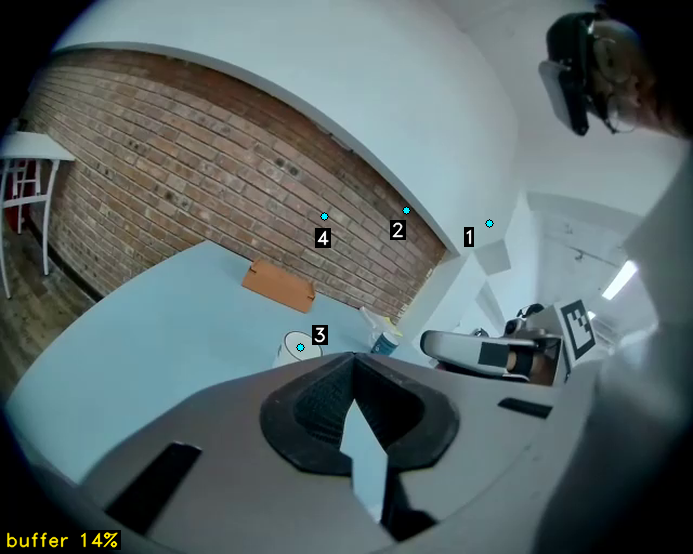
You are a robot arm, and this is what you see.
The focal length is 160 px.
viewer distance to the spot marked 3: 29.0 cm.
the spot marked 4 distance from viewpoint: 72.1 cm.
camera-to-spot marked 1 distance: 86.4 cm.
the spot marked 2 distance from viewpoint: 85.2 cm.
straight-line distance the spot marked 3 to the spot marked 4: 59.1 cm.
